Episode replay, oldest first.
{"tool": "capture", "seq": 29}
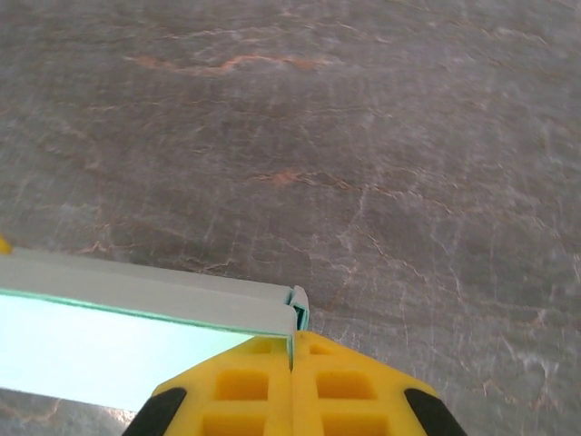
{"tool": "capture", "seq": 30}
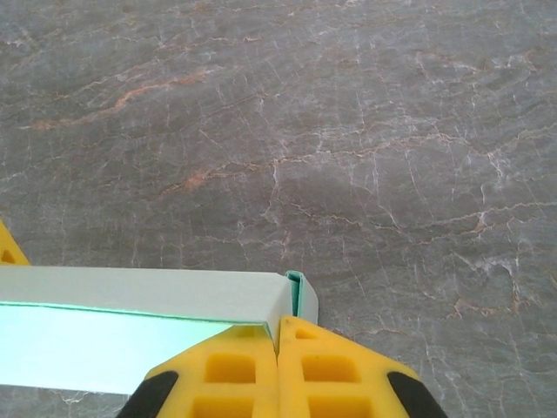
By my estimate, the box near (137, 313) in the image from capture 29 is 9.5 centimeters from the camera.
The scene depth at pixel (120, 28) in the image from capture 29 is 32.0 centimeters.
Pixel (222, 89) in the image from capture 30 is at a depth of 28.4 centimeters.
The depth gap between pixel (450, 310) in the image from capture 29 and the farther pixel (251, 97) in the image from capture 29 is 5.4 centimeters.
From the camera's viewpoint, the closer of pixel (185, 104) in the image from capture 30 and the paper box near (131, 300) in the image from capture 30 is the paper box near (131, 300) in the image from capture 30.
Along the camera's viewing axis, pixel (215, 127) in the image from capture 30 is 27.0 centimeters out.
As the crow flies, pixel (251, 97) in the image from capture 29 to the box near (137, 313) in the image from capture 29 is 22.9 centimeters.
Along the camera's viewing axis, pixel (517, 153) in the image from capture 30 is 22.3 centimeters out.
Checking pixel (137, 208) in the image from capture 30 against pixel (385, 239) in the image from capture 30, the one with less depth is pixel (385, 239) in the image from capture 30.
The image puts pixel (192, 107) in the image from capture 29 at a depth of 29.2 centimeters.
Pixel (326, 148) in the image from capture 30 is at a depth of 24.7 centimeters.
